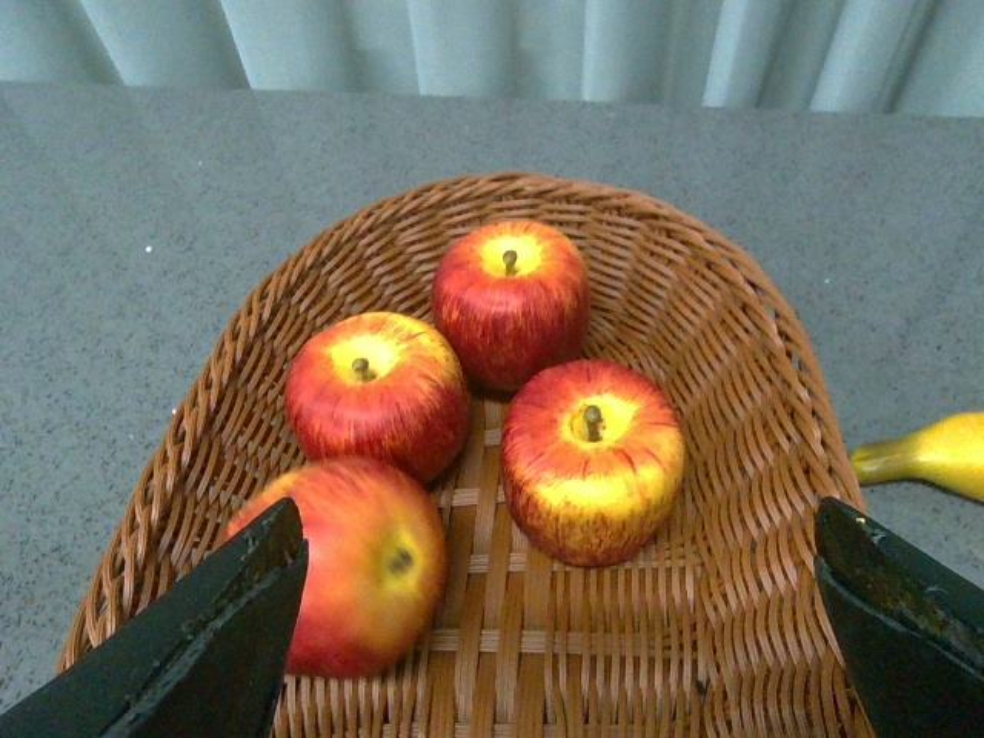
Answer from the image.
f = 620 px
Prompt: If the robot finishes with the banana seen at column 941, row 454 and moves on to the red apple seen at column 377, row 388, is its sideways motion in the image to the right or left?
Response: Left.

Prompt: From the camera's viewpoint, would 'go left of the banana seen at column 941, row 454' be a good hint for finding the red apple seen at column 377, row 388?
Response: Yes.

